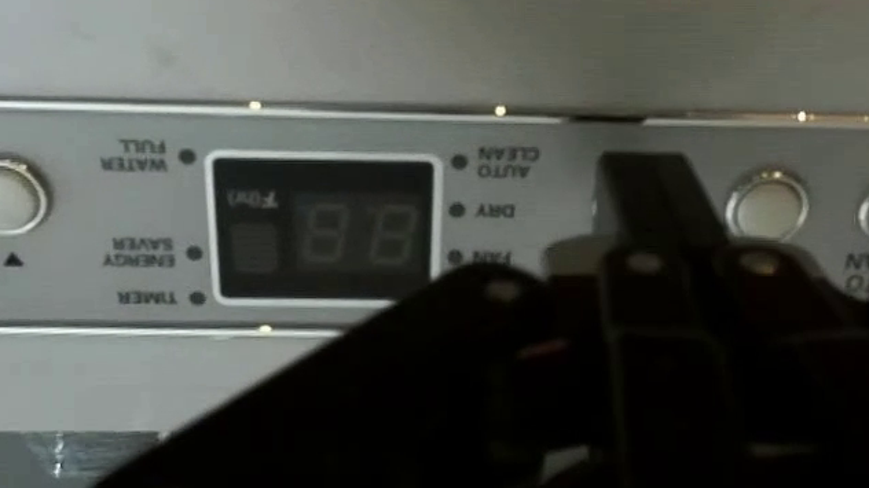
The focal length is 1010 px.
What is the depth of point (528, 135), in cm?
18.2
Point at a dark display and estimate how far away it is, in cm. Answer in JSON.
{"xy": [322, 219], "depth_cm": 18.7}
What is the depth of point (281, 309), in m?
0.19
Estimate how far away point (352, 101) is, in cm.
17.8
